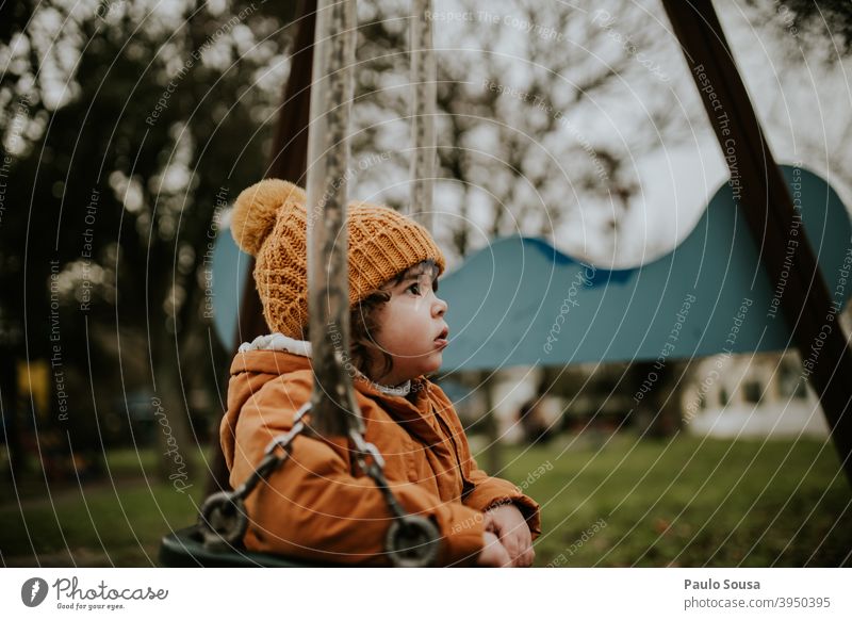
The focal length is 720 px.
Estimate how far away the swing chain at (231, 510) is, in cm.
84.3
